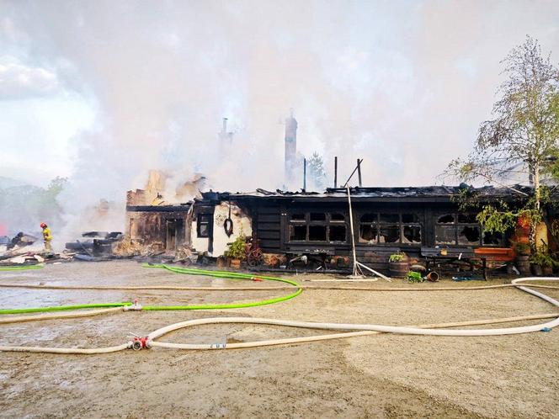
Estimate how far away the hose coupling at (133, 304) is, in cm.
644.5
